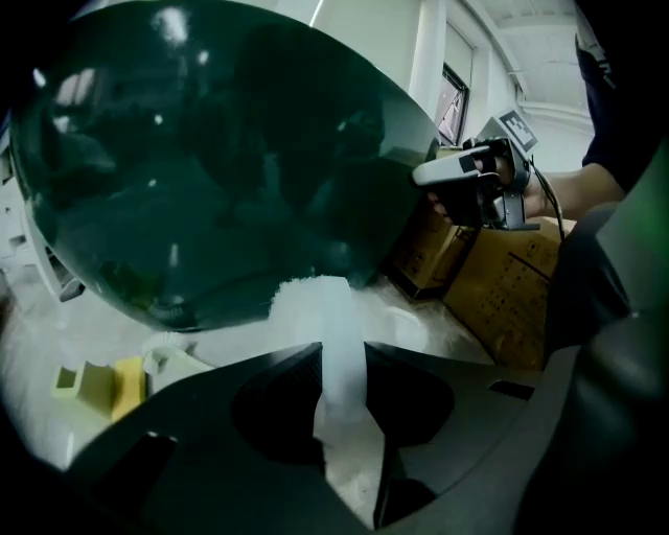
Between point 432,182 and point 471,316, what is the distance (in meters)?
0.574

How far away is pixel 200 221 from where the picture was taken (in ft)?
0.582

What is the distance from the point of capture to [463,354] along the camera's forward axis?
0.367 m

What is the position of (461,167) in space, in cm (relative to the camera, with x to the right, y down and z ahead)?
(12.5, -9.9, 11.7)

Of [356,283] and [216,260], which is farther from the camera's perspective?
[356,283]

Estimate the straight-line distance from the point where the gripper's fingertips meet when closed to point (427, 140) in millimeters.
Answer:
440

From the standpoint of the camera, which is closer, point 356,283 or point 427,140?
point 427,140

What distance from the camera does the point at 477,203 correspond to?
140 millimetres

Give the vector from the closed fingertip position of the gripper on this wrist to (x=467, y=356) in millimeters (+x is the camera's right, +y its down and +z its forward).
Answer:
(396, 225, 254)

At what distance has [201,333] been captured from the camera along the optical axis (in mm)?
283

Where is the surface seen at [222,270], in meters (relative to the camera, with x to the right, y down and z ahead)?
(-0.199, 0.005, 0.239)

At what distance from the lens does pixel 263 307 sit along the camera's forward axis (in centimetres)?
35.2

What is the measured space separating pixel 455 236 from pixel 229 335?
2.238 ft

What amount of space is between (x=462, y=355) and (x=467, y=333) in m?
0.127

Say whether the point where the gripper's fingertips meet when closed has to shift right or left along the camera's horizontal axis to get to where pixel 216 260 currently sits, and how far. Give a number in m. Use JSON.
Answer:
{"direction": "left", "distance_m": 0.206}

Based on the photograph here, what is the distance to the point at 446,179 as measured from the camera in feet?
0.427

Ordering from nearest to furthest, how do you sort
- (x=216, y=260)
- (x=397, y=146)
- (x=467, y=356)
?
(x=216, y=260) < (x=397, y=146) < (x=467, y=356)

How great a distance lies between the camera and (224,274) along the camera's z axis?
0.245m

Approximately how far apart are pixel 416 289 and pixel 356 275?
243mm

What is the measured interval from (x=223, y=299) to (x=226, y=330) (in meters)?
0.100

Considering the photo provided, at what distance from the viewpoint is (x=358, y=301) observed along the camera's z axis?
51.3 centimetres

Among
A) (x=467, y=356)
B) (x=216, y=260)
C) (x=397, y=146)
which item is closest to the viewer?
(x=216, y=260)

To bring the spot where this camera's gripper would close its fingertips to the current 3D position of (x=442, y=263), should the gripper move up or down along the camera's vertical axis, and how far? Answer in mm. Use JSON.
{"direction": "up", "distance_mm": 64}

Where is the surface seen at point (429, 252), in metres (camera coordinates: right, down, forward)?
(0.311, -0.049, 0.485)

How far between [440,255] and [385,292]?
24.2 cm

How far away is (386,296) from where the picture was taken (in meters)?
0.568
